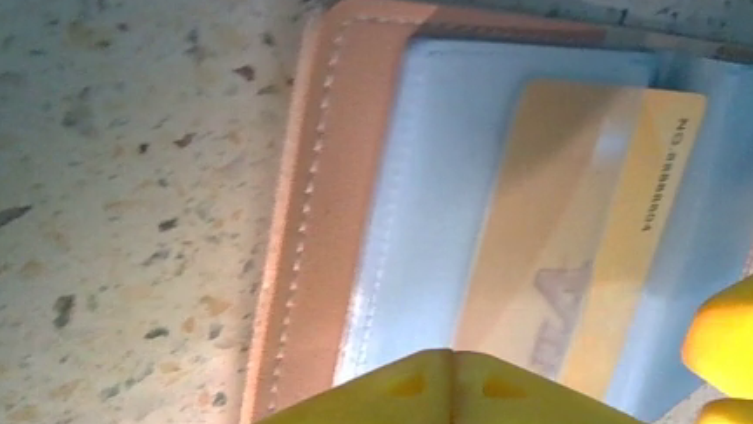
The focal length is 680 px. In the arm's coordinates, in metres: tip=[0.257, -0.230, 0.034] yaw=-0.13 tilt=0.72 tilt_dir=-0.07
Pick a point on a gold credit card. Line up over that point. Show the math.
Gold credit card: pixel (595, 154)
Spot straight below the gripper: (369, 318)
Error right in the image ≈ 0.052 m
Error up in the image ≈ 0.013 m
Image right, in the arm's axes = (cos(yaw), sin(yaw)) = (cos(-0.13), sin(-0.13)) = (0.992, -0.130)
Image up, in the arm's axes = (-sin(yaw), cos(yaw)) = (0.130, 0.992)
Move = error right × image right + error up × image up = 0.052 × (0.992, -0.130) + 0.013 × (0.130, 0.992) = (0.053, 0.006) m
Goal = tip + move = (0.257, -0.230) + (0.053, 0.006) = (0.310, -0.224) m
Distance to move = √(0.053² + 0.006²) = 0.053 m
Lined up before moving (within 0.02 m)? 0.053 ≥ 0.02, so no
